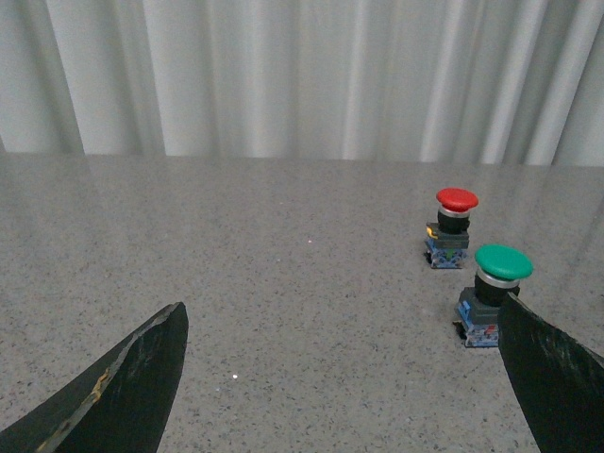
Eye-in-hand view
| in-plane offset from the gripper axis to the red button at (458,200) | 13.8cm right, 8.1cm down |
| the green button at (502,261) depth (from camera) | 26.8cm |
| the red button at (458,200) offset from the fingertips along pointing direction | 24.2cm |
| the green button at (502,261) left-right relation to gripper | right |
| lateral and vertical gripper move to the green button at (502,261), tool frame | 13.5cm right, 8.3cm down |
